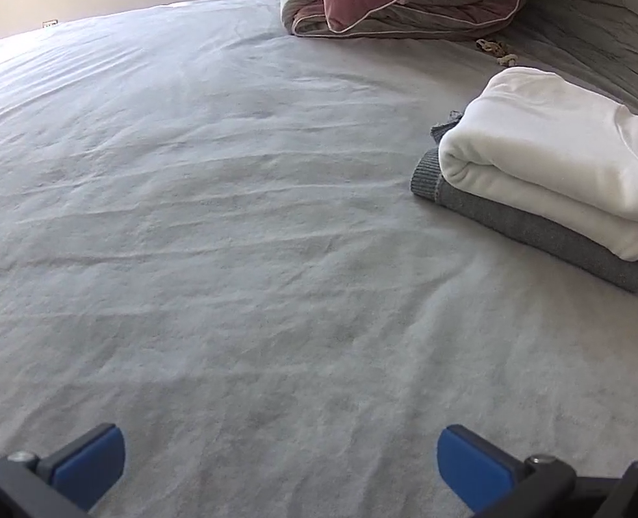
What's the camera's distance to pixel <305, 347>?
Answer: 10.1 inches
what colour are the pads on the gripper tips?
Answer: Blue
Could you estimate how far pixel <287, 368> is from the camera?
Answer: 9.6 inches
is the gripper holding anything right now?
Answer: No, it's empty
What depth does the camera see the wrinkled grey sheet at <128, 219> at?
Answer: 14.1 inches
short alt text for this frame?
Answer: Gripper over a bed with folded clothes
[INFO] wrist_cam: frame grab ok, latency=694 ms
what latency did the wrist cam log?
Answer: 694 ms
